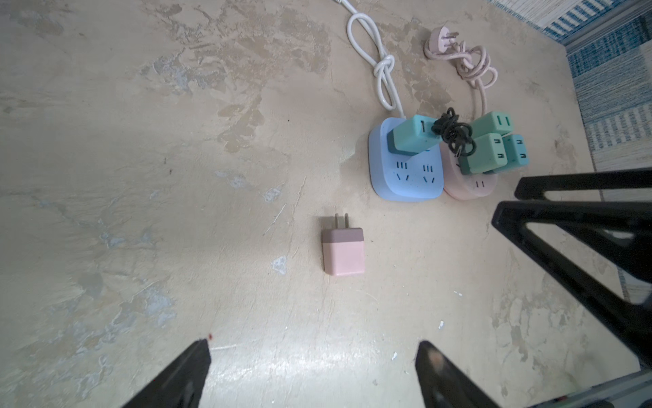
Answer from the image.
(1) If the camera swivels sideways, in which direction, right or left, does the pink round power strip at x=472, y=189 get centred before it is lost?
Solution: right
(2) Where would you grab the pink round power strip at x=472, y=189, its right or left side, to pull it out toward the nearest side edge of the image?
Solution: right
